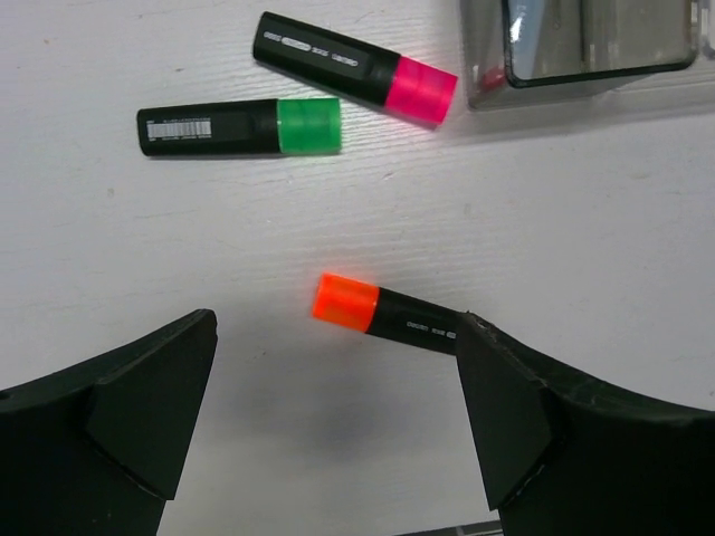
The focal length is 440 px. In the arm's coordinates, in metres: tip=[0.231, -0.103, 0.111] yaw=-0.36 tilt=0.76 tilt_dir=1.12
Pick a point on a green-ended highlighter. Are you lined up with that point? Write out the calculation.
Green-ended highlighter: at (272, 125)
Where the gripper would land, going straight down: (326, 282)
Gap right in the image ≈ -0.027 m
Gap up in the image ≈ 0.081 m
Image right, in the arm's axes = (cos(yaw), sin(yaw)) = (cos(-0.36), sin(-0.36)) = (0.936, -0.352)
Image up, in the arm's axes = (-sin(yaw), cos(yaw)) = (0.352, 0.936)
Move = gap right × image right + gap up × image up = -0.027 × (0.936, -0.352) + 0.081 × (0.352, 0.936) = (0.003, 0.085) m
Goal = tip + move = (0.231, -0.103) + (0.003, 0.085) = (0.234, -0.018) m
Length of the move = √(0.003² + 0.085²) = 0.085 m
Lined up (within 0.02 m)? 0.085 ≥ 0.02, so no
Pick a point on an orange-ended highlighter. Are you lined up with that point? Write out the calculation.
Orange-ended highlighter: at (371, 309)
Where the gripper would land, going straight down: (326, 282)
Gap right in the image ≈ 0.024 m
Gap up in the image ≈ -0.016 m
Image right, in the arm's axes = (cos(yaw), sin(yaw)) = (cos(-0.36), sin(-0.36)) = (0.936, -0.352)
Image up, in the arm's axes = (-sin(yaw), cos(yaw)) = (0.352, 0.936)
Move = gap right × image right + gap up × image up = 0.024 × (0.936, -0.352) + (-0.016) × (0.352, 0.936) = (0.017, -0.023) m
Goal = tip + move = (0.231, -0.103) + (0.017, -0.023) = (0.248, -0.126) m
Length of the move = √(0.017² + (-0.023)²) = 0.029 m
Lined up (within 0.02 m)? 0.029 ≥ 0.02, so no
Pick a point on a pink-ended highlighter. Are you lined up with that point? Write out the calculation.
Pink-ended highlighter: at (359, 69)
Where the gripper would land, going straight down: (326, 282)
Gap right in the image ≈ 0.017 m
Gap up in the image ≈ 0.108 m
Image right, in the arm's axes = (cos(yaw), sin(yaw)) = (cos(-0.36), sin(-0.36)) = (0.936, -0.352)
Image up, in the arm's axes = (-sin(yaw), cos(yaw)) = (0.352, 0.936)
Move = gap right × image right + gap up × image up = 0.017 × (0.936, -0.352) + 0.108 × (0.352, 0.936) = (0.054, 0.095) m
Goal = tip + move = (0.231, -0.103) + (0.054, 0.095) = (0.285, -0.008) m
Length of the move = √(0.054² + 0.095²) = 0.109 m
Lined up (within 0.02 m)? 0.109 ≥ 0.02, so no
